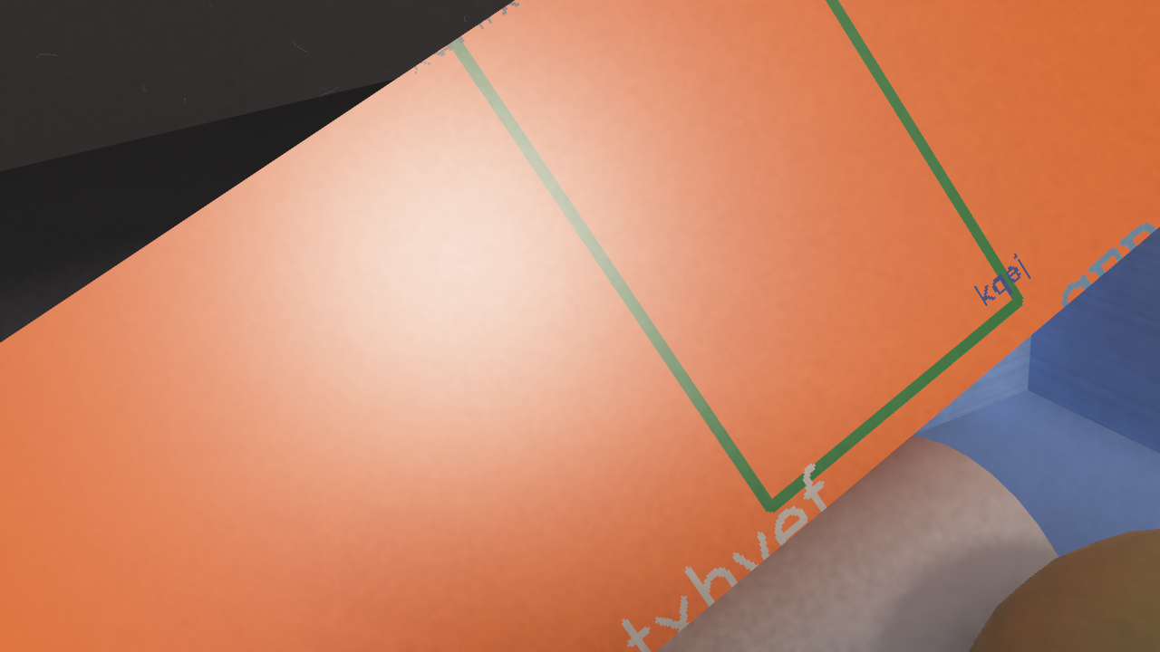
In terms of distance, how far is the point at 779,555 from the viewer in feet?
0.738

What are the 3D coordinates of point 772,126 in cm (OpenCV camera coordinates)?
(2.7, -2.8, 19.2)

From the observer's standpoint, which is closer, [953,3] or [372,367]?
[372,367]

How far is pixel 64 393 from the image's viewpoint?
6.47 inches

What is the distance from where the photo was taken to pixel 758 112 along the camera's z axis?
0.192 meters

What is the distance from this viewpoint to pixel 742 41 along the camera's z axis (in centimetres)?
19.1

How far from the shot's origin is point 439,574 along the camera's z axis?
0.177 m

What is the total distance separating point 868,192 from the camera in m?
0.197

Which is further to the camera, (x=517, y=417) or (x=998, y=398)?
(x=998, y=398)

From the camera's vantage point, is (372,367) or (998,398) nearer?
(372,367)

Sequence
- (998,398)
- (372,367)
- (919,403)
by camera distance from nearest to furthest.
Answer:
(372,367), (919,403), (998,398)

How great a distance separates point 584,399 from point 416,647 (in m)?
0.038

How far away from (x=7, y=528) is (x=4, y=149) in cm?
57.4

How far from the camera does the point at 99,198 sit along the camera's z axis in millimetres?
633

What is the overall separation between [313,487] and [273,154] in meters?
0.527

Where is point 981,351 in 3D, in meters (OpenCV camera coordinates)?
(0.058, 0.004, 0.202)

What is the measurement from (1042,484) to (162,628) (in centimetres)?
24.9

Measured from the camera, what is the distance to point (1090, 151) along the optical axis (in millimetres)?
208

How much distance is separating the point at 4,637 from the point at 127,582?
0.048ft

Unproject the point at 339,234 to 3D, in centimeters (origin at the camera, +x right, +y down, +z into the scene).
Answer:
(-3.0, -1.1, 17.4)

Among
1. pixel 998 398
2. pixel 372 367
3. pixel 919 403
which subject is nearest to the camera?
pixel 372 367

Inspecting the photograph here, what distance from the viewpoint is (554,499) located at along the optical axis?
18.2 centimetres

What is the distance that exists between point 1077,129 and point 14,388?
0.151m
